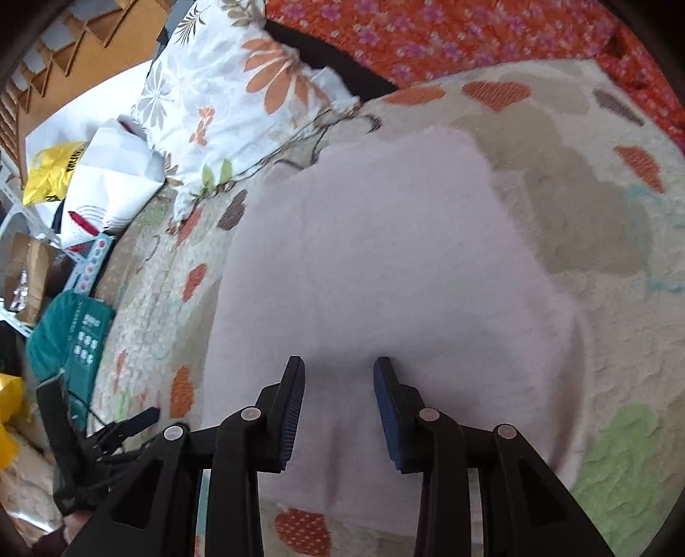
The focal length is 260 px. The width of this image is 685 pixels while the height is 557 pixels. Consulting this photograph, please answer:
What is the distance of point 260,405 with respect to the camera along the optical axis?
8.7cm

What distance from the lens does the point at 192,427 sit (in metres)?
0.20

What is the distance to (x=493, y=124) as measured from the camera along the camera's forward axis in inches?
7.10

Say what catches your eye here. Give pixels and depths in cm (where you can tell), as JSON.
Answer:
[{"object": "floral pillow", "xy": [230, 99], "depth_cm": 30.3}, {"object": "folded white cloth", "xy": [385, 266]}]

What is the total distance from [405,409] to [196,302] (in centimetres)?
30.7

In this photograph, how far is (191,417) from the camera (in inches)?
8.24

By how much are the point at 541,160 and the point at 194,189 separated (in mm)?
551

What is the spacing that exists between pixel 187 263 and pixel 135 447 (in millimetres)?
299

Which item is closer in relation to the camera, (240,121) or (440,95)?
(440,95)

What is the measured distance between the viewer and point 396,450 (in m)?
0.07

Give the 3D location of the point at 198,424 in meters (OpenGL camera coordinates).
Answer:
(-0.131, -0.119, -0.201)

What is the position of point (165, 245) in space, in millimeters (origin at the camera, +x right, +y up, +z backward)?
(-383, 113, -488)

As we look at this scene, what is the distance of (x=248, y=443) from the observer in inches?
2.62

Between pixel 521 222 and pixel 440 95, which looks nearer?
pixel 521 222

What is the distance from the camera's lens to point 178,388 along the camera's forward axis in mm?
241

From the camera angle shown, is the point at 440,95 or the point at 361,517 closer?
the point at 361,517

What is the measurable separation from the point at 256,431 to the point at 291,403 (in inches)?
0.86

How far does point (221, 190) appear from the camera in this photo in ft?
1.41
